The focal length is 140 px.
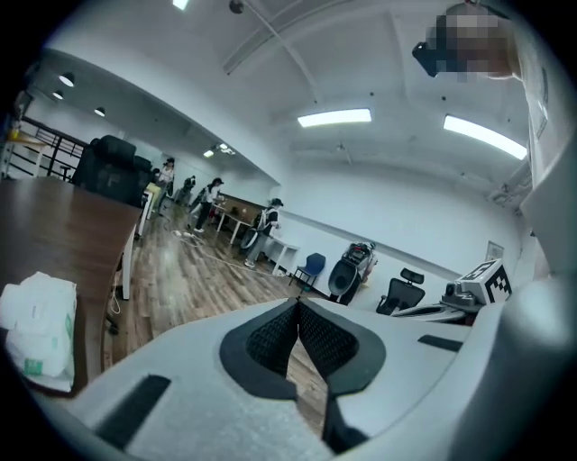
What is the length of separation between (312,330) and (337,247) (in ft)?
9.362

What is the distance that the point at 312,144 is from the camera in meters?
3.142

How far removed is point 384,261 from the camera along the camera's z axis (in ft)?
7.279

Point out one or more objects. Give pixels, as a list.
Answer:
- crumpled white pack [41,329]

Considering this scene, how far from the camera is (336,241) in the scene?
2809 millimetres

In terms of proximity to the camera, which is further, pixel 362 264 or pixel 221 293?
pixel 362 264

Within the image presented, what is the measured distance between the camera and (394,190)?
2.345 meters

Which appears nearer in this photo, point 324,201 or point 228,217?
point 324,201

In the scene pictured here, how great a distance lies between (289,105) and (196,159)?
4.038 metres

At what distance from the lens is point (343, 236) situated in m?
2.759

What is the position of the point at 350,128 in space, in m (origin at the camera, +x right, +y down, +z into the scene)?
(1.104, -2.021, 2.173)

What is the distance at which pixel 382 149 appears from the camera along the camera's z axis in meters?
2.246

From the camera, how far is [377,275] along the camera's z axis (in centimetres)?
222.7

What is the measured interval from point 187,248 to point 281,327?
8.802 feet

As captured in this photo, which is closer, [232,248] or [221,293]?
[221,293]

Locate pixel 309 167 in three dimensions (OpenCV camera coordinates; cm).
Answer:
(44.3, -178.7, 354.6)

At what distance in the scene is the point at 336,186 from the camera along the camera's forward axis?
3.023m

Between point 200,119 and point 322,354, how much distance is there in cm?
319.9
